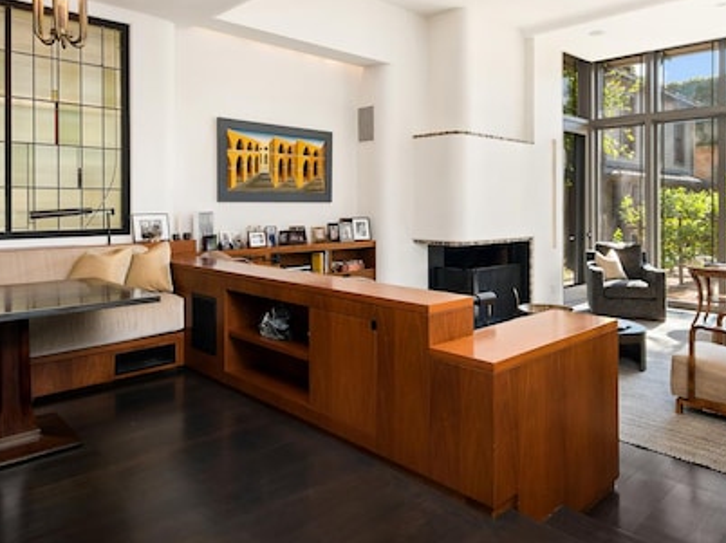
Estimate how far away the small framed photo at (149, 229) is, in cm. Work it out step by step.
Edges: (132, 227), (170, 227)
Actual size ≈ 31.5 cm
Size in the image = 170 - 132 = 38 px
Focal length ≈ 580 px
Distance from the camera = focal length · actual size / size in the image = 580 · 31.5 / 38 = 480.8 cm
